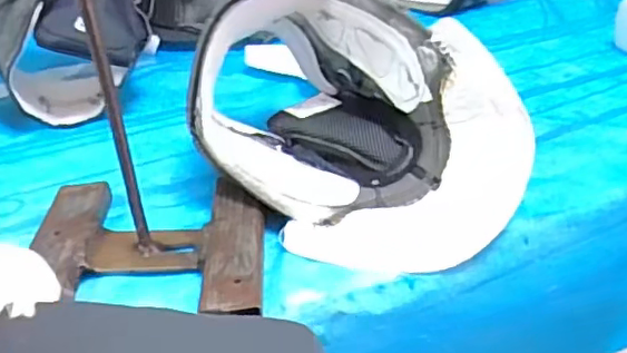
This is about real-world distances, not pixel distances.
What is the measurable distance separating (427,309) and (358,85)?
8.43 inches

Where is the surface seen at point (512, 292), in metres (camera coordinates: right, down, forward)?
(0.159, 0.092, 0.522)

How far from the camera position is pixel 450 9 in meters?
0.952

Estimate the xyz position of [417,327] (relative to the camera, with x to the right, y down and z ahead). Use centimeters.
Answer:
(7.7, 11.3, 48.8)

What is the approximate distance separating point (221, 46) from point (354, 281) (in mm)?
225

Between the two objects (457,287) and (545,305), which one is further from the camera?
(545,305)

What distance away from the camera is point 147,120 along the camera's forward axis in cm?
70.3

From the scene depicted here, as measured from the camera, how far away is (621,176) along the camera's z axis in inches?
21.81

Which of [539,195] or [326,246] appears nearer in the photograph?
[326,246]

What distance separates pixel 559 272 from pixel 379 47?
0.238 meters

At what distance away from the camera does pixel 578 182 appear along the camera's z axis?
54.8 cm

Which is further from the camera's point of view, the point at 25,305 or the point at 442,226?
the point at 442,226

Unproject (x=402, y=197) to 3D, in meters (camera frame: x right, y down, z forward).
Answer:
(0.070, 0.017, 0.516)

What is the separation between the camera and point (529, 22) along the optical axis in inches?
37.14

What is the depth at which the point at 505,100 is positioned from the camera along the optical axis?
50.3 centimetres

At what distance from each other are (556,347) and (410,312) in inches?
9.05

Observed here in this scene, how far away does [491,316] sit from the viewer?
0.531m

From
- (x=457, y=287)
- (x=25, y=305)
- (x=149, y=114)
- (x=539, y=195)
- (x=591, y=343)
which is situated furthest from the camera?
(x=149, y=114)

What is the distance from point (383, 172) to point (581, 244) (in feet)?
0.563

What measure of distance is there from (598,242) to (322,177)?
234 millimetres

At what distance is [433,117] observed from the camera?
0.528 metres

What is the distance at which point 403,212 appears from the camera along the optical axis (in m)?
0.502

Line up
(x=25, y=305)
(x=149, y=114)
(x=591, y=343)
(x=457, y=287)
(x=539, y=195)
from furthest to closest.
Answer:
(x=149, y=114) → (x=591, y=343) → (x=539, y=195) → (x=457, y=287) → (x=25, y=305)
